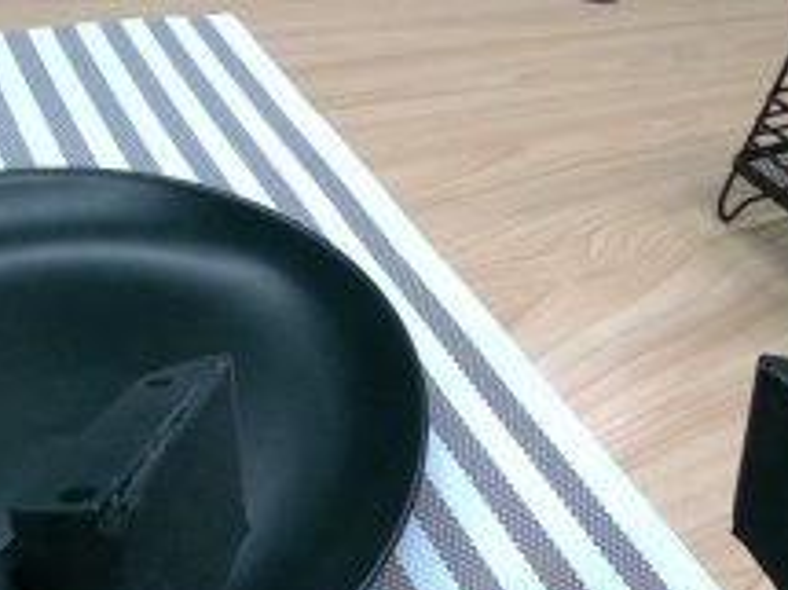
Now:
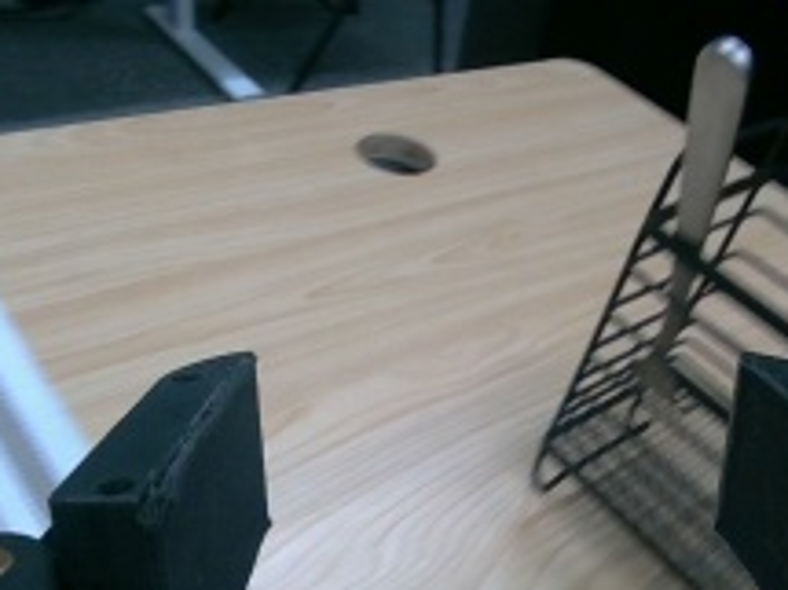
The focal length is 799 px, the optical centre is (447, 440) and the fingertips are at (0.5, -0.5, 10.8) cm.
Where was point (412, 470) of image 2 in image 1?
[613, 196]
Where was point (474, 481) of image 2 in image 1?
[665, 209]
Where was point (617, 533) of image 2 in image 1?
out of view
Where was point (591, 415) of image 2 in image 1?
[780, 150]
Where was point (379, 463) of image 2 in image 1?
[586, 188]
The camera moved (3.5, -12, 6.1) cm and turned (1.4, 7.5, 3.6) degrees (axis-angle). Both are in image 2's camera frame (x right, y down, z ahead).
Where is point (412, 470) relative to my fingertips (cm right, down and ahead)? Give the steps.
Same point in image 1: (613, 196)
Lens distortion: small
With the camera's turn undone = (613, 196) rotated by (-1.4, -7.5, -3.6) degrees = (491, 215)
Disparity in y = 215 − 470 = -255 px
Pixels from centre = 215 − 440 = -225 px
Depth = (focal length × move down − pixels from centre × move ahead) / disparity = (799 × (-12) − (-225) × 6.1) / (-255) = (-9588 − (-1372.5)) / (-255) = -8215.5 / (-255) = 32.2 cm
Right of the camera = (x − centre x) × depth / focal length = (412 − 447) × 32.2 / 799 = -1.4 cm
Down from the camera = (y − centre y) × depth / focal length = (470 − 440) × 32.2 / 799 = 1.2 cm
Offset = (right, down, depth) − fingertips = (-1.4, 1.2, 32.2) − (0.5, -0.5, 10.8) = (-1.9, 1.7, 21.4) cm
Between the fingers? no
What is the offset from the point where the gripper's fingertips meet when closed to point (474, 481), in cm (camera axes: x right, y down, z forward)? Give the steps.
Same point in image 1: (665, 209)
Lens distortion: small
With the camera's turn undone = (665, 209) rotated by (-1.4, -7.5, -3.6) degrees = (541, 226)
Disparity in y = 226 − 481 = -255 px
Pixels from centre = 226 − 440 = -214 px
Depth = (focal length × move down − pixels from centre × move ahead) / disparity = (799 × (-12) − (-214) × 6.1) / (-255) = (-9588 − (-1305.4)) / (-255) = -8282.6 / (-255) = 32.5 cm
Right of the camera = (x − centre x) × depth / focal length = (474 − 447) × 32.5 / 799 = 1.1 cm
Down from the camera = (y − centre y) × depth / focal length = (481 − 440) × 32.5 / 799 = 1.7 cm
Offset = (right, down, depth) − fingertips = (1.1, 1.7, 32.5) − (0.5, -0.5, 10.8) = (0.6, 2.2, 21.7) cm
Between the fingers? no
